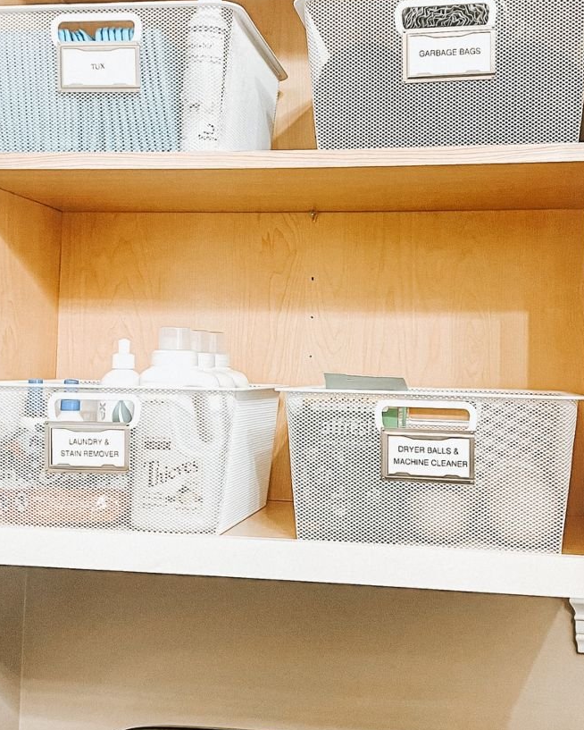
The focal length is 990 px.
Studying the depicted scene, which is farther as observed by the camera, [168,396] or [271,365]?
[271,365]

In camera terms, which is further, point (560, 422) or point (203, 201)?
point (203, 201)

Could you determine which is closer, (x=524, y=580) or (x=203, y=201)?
(x=524, y=580)

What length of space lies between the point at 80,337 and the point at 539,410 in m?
0.69

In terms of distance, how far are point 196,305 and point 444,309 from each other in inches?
13.1

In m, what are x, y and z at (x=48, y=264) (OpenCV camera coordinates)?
(-0.33, -0.14, 1.32)

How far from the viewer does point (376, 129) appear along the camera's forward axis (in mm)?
994

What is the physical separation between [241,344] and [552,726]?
24.6 inches

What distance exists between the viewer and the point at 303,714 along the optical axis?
4.36ft

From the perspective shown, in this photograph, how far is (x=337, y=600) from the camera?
1.33 metres

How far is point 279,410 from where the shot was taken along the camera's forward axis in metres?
1.27

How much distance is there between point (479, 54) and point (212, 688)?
0.89 metres

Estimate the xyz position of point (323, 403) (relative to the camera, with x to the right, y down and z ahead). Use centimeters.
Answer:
(3, 4, 95)

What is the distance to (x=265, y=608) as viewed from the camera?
1.35m

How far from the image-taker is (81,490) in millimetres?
993

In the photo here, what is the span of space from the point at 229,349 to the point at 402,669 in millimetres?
473

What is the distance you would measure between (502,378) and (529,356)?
0.04 meters

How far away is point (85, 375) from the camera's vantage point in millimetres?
1359

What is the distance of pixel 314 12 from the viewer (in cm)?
98

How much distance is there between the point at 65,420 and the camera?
0.98m

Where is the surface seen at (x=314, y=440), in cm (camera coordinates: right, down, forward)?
(2, 7, 96)
